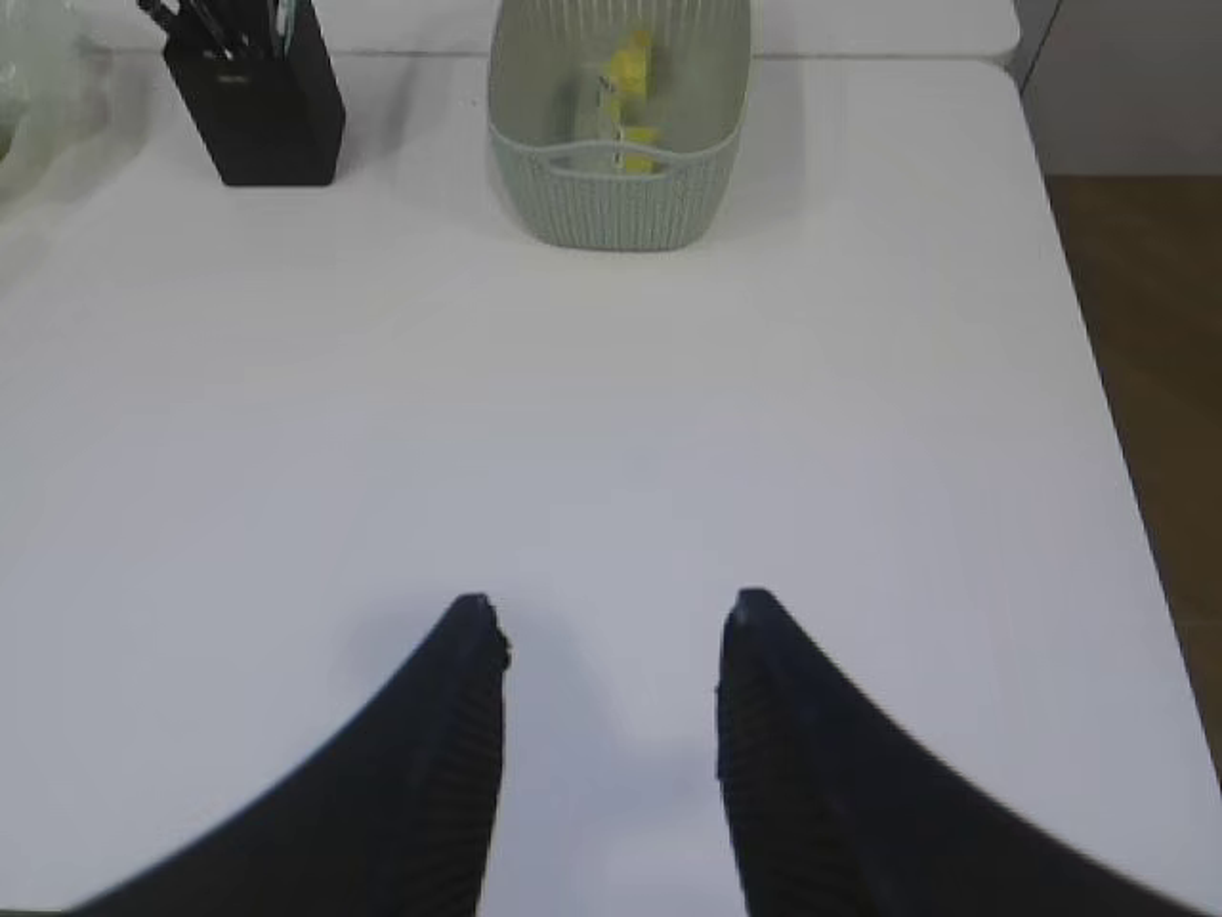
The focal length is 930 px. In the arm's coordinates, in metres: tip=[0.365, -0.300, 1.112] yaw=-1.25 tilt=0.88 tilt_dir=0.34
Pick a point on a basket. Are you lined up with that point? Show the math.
Basket: at (615, 180)
Going straight down, the gripper lands at: (610, 806)
Gap right in the picture ≈ 0.009 m
Gap up in the picture ≈ 0.325 m
Picture right, in the arm's axes = (cos(yaw), sin(yaw)) = (cos(-1.25), sin(-1.25)) = (0.315, -0.949)
Picture up, in the arm's axes = (-sin(yaw), cos(yaw)) = (0.949, 0.315)
Move = gap right · picture right + gap up · picture up = 0.009 · (0.315, -0.949) + 0.325 · (0.949, 0.315) = (0.311, 0.094) m
New position = tip + move = (0.365, -0.300) + (0.311, 0.094) = (0.676, -0.206) m
Distance to move = √(0.311² + 0.094²) = 0.325 m
Lined up (within 0.02 m)? 0.325 ≥ 0.02, so no
